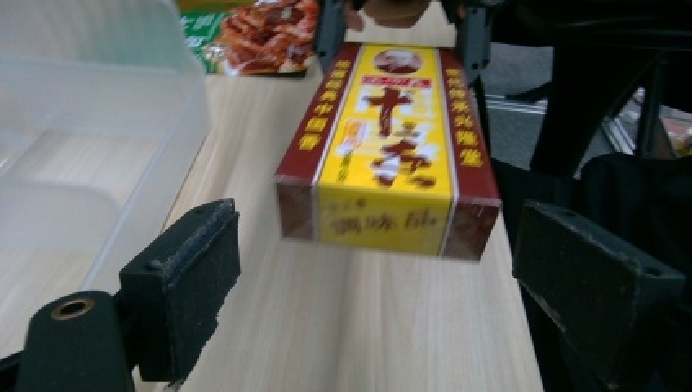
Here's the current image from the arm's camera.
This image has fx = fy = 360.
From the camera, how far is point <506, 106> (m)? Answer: roughly 1.420 meters
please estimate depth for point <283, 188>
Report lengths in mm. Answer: roughly 107 millimeters
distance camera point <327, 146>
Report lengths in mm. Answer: roughly 117 millimeters
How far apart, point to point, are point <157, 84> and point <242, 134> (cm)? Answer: roughly 7.0 centimeters
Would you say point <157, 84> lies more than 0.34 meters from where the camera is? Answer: no
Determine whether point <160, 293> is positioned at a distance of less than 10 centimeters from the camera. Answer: yes
